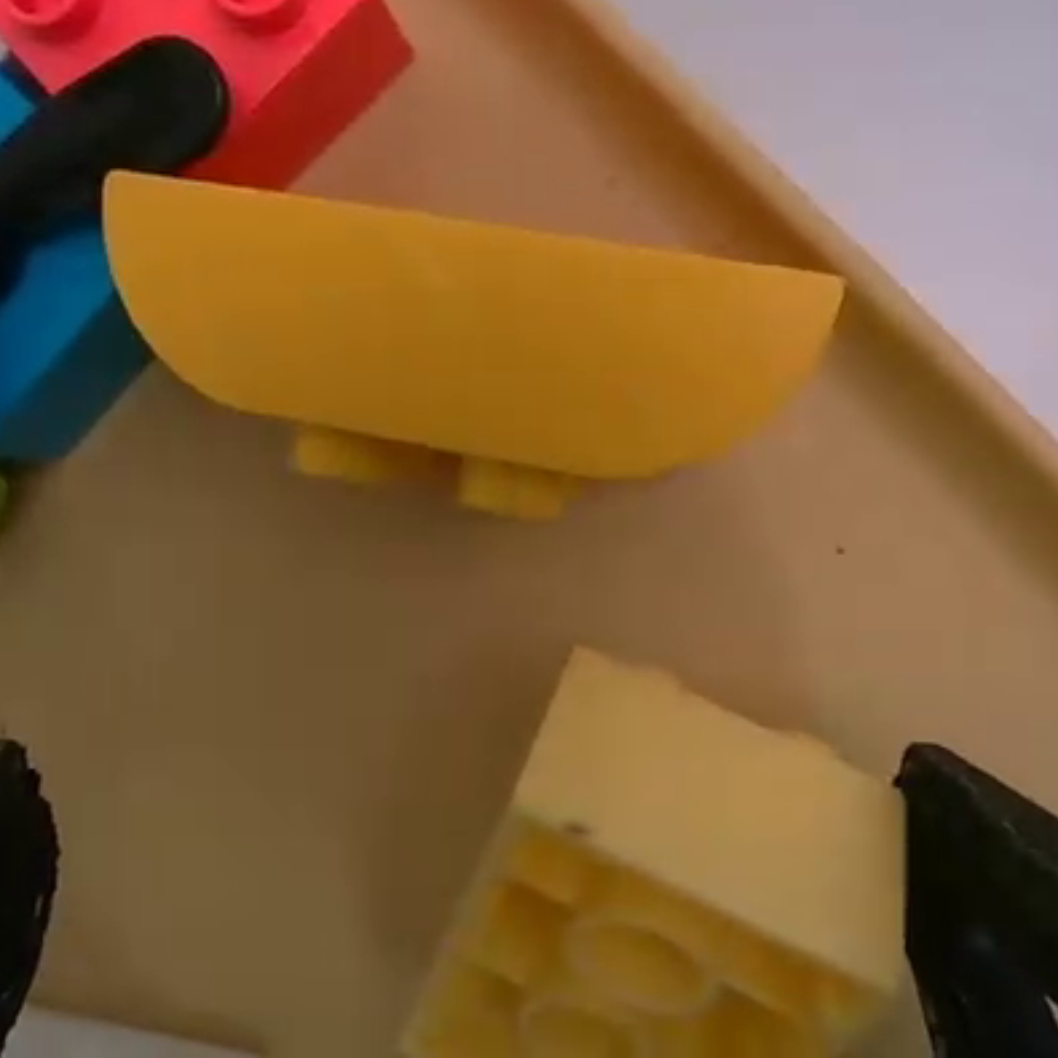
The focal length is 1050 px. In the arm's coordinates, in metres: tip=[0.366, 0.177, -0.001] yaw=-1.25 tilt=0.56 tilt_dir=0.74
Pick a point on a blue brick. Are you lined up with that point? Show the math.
Blue brick: at (57, 346)
Spot straight below the gripper: (511, 738)
Gap right in the image ~ -0.042 m
Gap up in the image ~ 0.044 m
Image right, in the arm's axes = (cos(yaw), sin(yaw)) = (cos(-1.25), sin(-1.25)) = (0.315, -0.949)
Image up, in the arm's axes = (-sin(yaw), cos(yaw)) = (0.949, 0.315)
Move = gap right * image right + gap up * image up = -0.042 * (0.315, -0.949) + 0.044 * (0.949, 0.315) = (0.029, 0.054) m
Goal = tip + move = (0.366, 0.177) + (0.029, 0.054) = (0.395, 0.231) m
Distance to move = sqrt(0.029**2 + 0.054**2) = 0.061 m
Lined up (within 0.02 m)? 0.061 >= 0.02, so no
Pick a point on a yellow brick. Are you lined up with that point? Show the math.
Yellow brick: at (684, 820)
Spot straight below the gripper: (511, 738)
Gap right in the image ~ 0.021 m
Gap up in the image ~ 0.003 m
Image right, in the arm's axes = (cos(yaw), sin(yaw)) = (cos(-1.25), sin(-1.25)) = (0.315, -0.949)
Image up, in the arm's axes = (-sin(yaw), cos(yaw)) = (0.949, 0.315)
Move = gap right * image right + gap up * image up = 0.021 * (0.315, -0.949) + 0.003 * (0.949, 0.315) = (0.009, -0.019) m
Goal = tip + move = (0.366, 0.177) + (0.009, -0.019) = (0.375, 0.158) m
Distance to move = sqrt(0.009**2 + (-0.019)**2) = 0.021 m
Lined up (within 0.02 m)? 0.021 >= 0.02, so no
